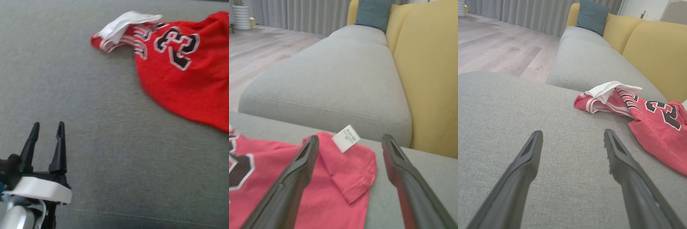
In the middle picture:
Side to side, the width of the white label located at <345, 137> is about 0.033 meters.
